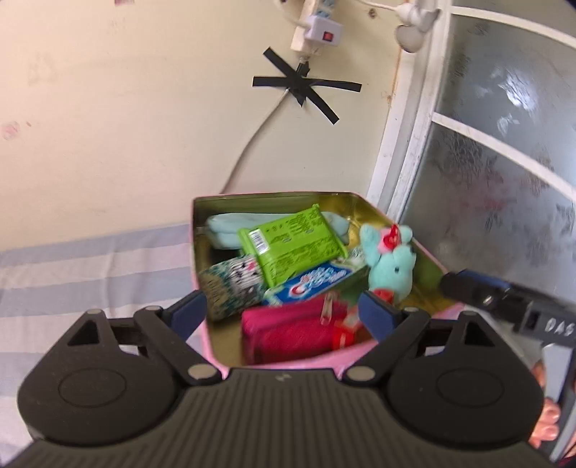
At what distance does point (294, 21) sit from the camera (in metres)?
0.290

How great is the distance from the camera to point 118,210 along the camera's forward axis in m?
0.394

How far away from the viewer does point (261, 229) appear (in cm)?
32.7

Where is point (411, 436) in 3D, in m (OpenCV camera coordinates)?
(0.026, 0.041, 0.037)

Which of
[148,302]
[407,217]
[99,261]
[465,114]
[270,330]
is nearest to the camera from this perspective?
[270,330]

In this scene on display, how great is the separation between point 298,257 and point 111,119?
0.337 metres

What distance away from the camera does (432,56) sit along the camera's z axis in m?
0.427

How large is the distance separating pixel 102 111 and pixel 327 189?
1.545 feet

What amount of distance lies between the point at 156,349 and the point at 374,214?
42.7 centimetres

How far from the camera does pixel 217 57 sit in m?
0.335

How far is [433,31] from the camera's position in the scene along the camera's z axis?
1.300ft

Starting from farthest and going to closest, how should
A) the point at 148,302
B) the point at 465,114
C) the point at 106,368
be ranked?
the point at 465,114, the point at 148,302, the point at 106,368

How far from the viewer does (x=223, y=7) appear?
288 millimetres

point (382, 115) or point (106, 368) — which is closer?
point (106, 368)

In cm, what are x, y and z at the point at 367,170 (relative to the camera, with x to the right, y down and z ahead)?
(20.2, -14.9, 60.9)

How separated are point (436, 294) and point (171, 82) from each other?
48.1 cm

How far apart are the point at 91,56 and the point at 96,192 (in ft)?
0.720

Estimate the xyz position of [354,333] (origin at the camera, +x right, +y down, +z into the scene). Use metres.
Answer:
(0.062, 0.087, 0.215)

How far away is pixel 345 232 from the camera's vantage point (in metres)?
0.402

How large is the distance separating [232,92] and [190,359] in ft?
1.349

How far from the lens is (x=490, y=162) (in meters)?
0.390

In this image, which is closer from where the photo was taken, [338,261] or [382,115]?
[338,261]

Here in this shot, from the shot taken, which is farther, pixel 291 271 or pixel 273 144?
pixel 273 144
